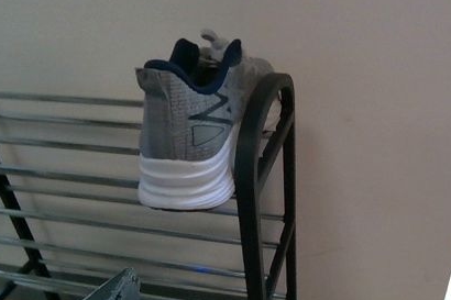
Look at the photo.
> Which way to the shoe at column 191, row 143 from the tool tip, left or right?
left
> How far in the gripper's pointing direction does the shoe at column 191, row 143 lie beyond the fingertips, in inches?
8.9
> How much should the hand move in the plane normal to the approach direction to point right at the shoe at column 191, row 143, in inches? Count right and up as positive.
[-3.1, -2.7]
